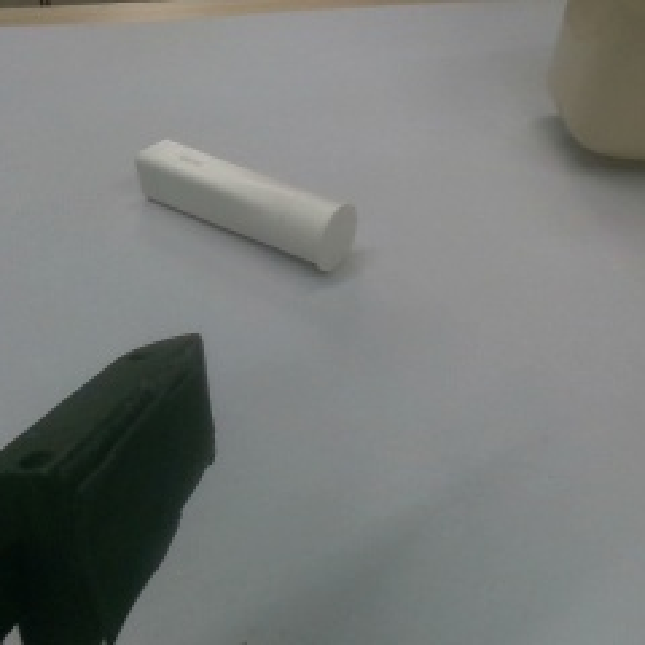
I'm about to grab the white cylinder located at (267, 210). How wide is it?
2.3 centimeters
real length of the white cylinder located at (267, 210)?
8.9 centimeters
